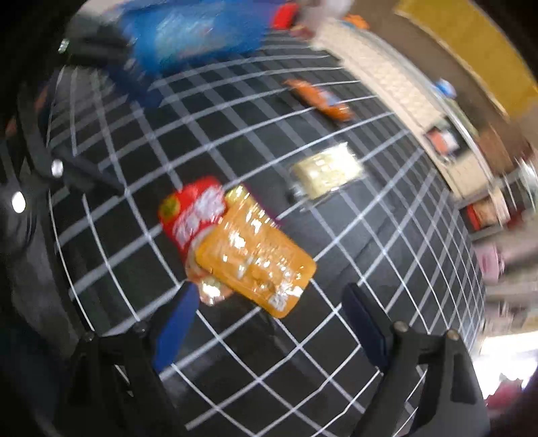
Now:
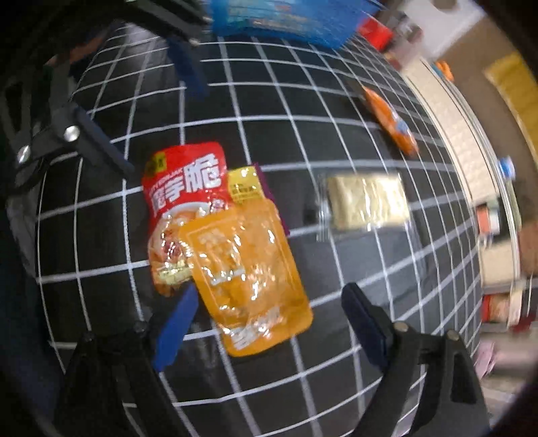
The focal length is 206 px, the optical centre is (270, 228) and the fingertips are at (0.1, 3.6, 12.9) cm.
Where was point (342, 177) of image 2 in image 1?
[302, 162]
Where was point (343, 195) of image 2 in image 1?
[308, 175]
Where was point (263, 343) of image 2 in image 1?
[294, 297]
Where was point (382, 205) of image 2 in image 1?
[338, 170]
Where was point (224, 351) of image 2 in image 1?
[273, 317]
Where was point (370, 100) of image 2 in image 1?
[299, 89]
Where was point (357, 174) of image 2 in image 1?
[312, 154]
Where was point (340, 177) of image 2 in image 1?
[300, 162]
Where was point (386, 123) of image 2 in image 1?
[319, 103]
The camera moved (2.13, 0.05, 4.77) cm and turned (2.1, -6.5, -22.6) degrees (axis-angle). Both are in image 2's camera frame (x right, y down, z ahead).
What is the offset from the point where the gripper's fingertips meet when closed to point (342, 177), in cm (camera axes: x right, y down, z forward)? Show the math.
Same point in image 1: (302, 162)
Lens distortion: small
Without the rotation = (302, 162) rotated by (-2.1, 6.5, 22.6) degrees = (348, 190)
Shift in y = 190 - 177 = 13 px
Pixels from centre = 190 - 228 = -38 px
Depth = (focal length * move down - pixels from centre * move ahead) / shift = (206 * 0.05 - (-38) * 4.77) / 13 = (10.3 - (-181.26)) / 13 = 191.56 / 13 = 14.7 cm
Right of the camera ~ 5.5 cm
Down from the camera ~ -3.9 cm
From the fingertips = (right, down, depth) - fingertips = (5.5, -3.9, 14.7) - (0.1, 3.6, 12.9) = (5.4, -7.5, 1.8) cm
Would the fingertips close on that exact spot? no
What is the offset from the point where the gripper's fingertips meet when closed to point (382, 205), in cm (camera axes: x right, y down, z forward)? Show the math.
Same point in image 1: (338, 170)
Lens distortion: too large to triangulate
Depth by eye ~ 15.1 cm
Right of the camera ~ 9.3 cm
Down from the camera ~ -1.9 cm
From the fingertips = (right, down, depth) - fingertips = (9.3, -1.9, 15.1) - (0.1, 3.6, 12.9) = (9.2, -5.5, 2.2) cm
Would the fingertips close on that exact spot? no
